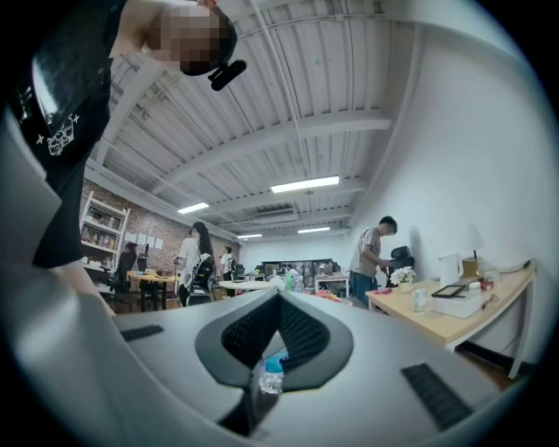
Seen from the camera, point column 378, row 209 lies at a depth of 8.2 feet.
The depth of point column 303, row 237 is 17.2 feet.
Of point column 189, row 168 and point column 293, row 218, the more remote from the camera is point column 293, row 218.
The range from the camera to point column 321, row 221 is 16.5 feet.
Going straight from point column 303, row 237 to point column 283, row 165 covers 10.7 feet.
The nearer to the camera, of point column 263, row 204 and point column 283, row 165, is point column 283, row 165.
